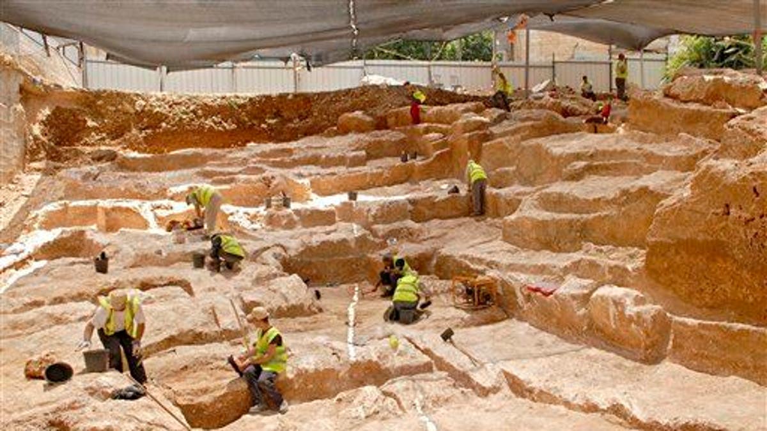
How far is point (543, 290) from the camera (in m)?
7.996
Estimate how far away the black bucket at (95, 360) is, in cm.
597.7
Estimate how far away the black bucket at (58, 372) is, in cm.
576.2
